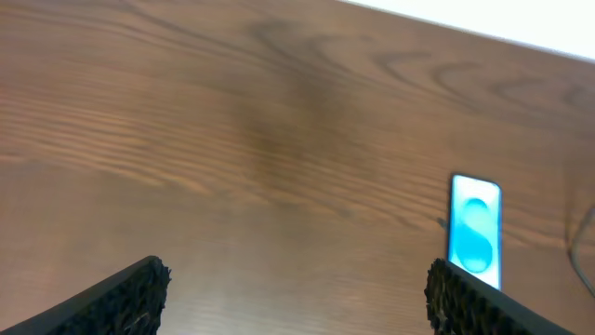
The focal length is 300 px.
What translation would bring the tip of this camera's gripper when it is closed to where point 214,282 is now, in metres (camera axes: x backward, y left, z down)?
(-0.255, 0.098, 0.100)

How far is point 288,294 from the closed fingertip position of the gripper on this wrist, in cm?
28.9

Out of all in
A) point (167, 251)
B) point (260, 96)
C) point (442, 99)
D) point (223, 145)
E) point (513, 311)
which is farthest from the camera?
point (442, 99)

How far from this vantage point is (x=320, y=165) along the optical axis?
0.41 metres

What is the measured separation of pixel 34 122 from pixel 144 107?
127 millimetres

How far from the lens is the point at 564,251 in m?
0.43

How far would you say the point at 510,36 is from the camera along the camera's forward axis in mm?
503

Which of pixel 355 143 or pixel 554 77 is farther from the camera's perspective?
pixel 554 77

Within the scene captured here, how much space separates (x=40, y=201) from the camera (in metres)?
0.34

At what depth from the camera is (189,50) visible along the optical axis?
42.3cm

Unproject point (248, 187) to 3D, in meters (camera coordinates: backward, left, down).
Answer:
(-0.385, 0.065, 0.025)

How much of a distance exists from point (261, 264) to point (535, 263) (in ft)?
1.25

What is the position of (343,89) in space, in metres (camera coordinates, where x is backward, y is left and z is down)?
(-0.444, -0.064, -0.114)

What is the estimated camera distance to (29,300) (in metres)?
0.32

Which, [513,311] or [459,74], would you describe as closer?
[513,311]

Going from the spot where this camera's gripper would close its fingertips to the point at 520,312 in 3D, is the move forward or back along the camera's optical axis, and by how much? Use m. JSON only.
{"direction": "back", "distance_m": 0.033}

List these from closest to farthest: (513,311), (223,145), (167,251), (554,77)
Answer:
(513,311)
(167,251)
(223,145)
(554,77)

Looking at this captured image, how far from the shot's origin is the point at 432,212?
415 mm

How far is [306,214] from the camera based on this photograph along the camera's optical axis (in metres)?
0.39

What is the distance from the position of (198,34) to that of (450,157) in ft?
1.33

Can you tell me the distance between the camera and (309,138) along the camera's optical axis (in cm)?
41.6

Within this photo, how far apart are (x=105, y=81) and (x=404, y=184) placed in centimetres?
42.5

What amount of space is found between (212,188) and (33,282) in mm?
210

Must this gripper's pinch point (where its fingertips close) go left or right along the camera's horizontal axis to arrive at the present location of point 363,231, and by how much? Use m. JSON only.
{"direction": "right", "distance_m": 0.083}

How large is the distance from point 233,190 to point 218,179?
2.5 centimetres

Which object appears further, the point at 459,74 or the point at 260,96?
the point at 459,74

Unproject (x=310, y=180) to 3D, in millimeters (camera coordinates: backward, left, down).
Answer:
(-400, -14, 16)
